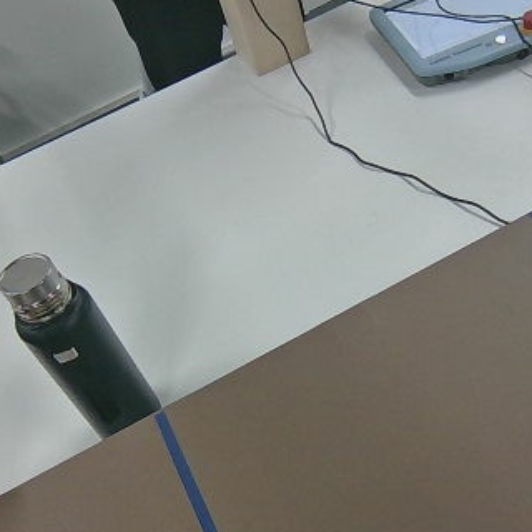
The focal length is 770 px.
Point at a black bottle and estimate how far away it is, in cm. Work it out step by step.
Position in the image: (62, 323)
Endpoints: (42, 364), (107, 321)
Apparent span = √((107 - 42)² + (364 - 321)²) = 78 px
Physical span ≈ 6.7 cm
Distance from the camera = focal length × physical span / apparent span = 770 × 6.7 / 78 = 66.1 cm
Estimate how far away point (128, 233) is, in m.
1.023
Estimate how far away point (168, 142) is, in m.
1.140
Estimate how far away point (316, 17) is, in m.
1.277
